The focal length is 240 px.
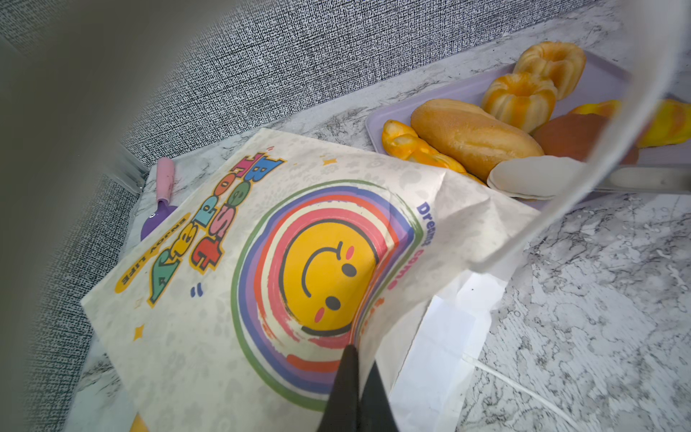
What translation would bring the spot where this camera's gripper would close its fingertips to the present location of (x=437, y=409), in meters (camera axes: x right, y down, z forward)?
(0.069, 0.094, 0.106)

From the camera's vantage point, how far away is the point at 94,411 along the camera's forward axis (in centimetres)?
24.9

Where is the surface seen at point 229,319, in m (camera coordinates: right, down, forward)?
(-0.070, 0.051, 0.134)

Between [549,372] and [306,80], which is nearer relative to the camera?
[549,372]

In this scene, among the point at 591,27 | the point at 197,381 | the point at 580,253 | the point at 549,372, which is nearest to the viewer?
the point at 197,381

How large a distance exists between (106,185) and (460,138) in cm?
62.4

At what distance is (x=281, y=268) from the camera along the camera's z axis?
139mm

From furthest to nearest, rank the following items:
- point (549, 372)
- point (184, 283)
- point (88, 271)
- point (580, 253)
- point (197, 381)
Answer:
point (88, 271) → point (580, 253) → point (549, 372) → point (184, 283) → point (197, 381)

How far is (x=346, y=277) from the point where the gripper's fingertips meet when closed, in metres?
0.042

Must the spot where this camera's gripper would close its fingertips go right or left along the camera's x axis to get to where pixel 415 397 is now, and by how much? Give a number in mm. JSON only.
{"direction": "right", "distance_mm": 51}

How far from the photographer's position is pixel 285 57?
17.76 inches

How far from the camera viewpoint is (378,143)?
38.2cm

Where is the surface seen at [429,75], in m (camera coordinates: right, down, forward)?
(0.145, -0.267, 0.471)

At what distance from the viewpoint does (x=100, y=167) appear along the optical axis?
0.439m

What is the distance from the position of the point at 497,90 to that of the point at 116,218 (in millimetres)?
677

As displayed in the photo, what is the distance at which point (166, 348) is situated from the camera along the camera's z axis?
13.9 cm

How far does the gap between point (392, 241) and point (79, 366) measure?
0.479 meters

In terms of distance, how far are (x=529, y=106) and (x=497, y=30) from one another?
0.329 metres

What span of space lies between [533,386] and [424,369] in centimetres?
8.6

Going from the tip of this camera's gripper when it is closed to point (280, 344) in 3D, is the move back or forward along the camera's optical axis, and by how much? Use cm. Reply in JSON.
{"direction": "forward", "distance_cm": 3.0}

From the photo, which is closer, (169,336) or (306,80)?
(169,336)

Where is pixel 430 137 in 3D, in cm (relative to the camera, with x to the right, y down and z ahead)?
(9.9, -10.3, 31.7)

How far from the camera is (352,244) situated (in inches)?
5.27

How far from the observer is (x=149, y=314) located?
0.155 metres

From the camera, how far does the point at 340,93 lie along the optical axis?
51.6cm

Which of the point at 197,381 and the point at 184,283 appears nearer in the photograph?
the point at 197,381
